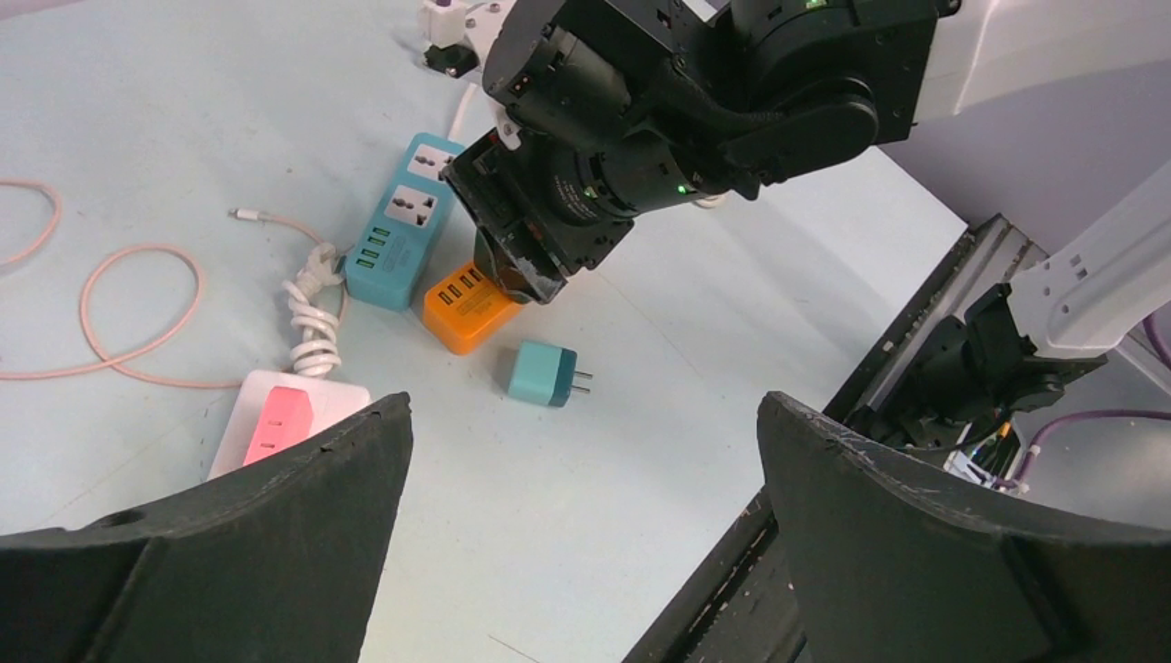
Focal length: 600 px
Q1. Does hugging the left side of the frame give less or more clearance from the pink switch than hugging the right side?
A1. less

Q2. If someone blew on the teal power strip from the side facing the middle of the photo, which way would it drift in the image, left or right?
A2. left

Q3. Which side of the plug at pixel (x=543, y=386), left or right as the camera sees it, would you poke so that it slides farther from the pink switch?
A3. left

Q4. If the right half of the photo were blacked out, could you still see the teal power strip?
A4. yes

